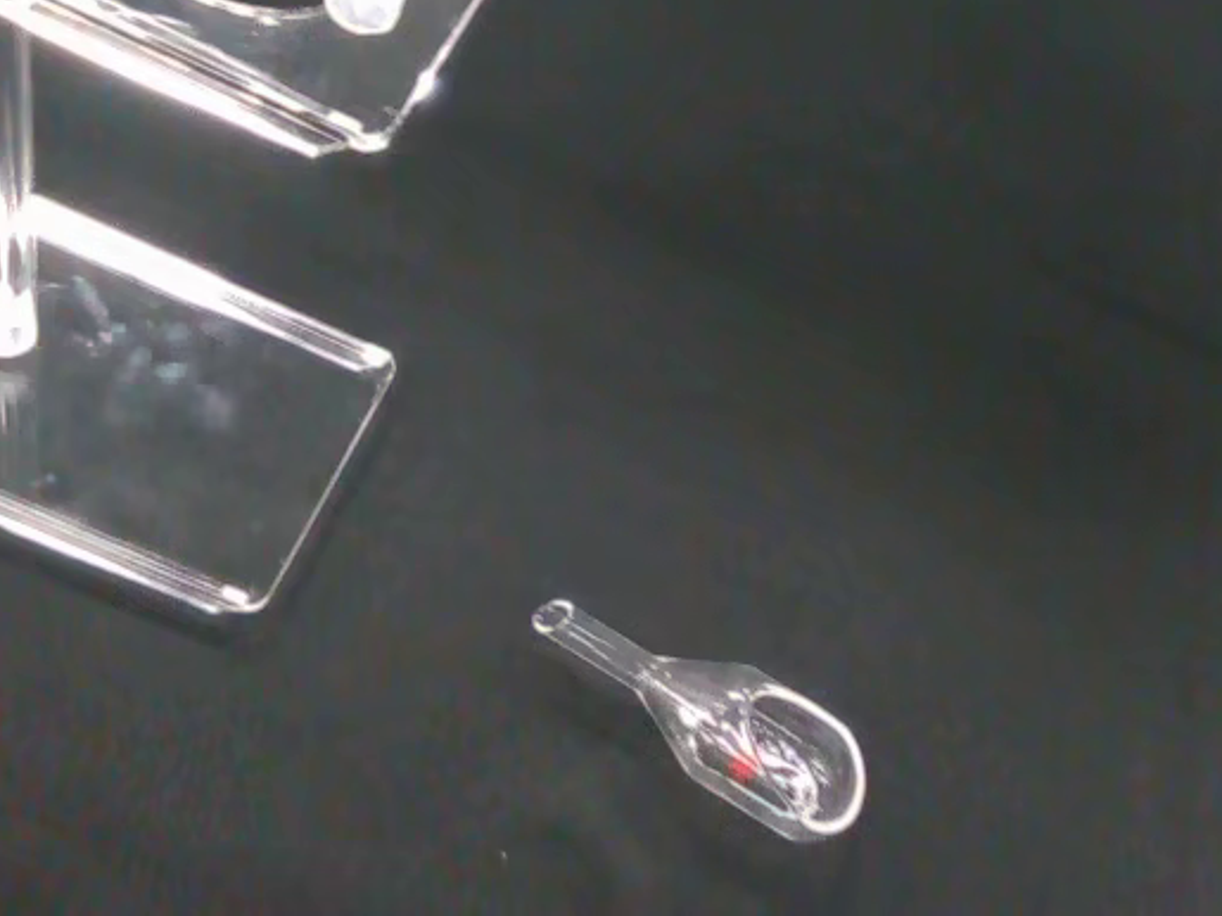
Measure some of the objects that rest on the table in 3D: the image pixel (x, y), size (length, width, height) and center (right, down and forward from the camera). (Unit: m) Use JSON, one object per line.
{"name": "clear glass flask", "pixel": [758, 743], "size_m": [0.106, 0.029, 0.020], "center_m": [0.025, 0.073, 0.423]}

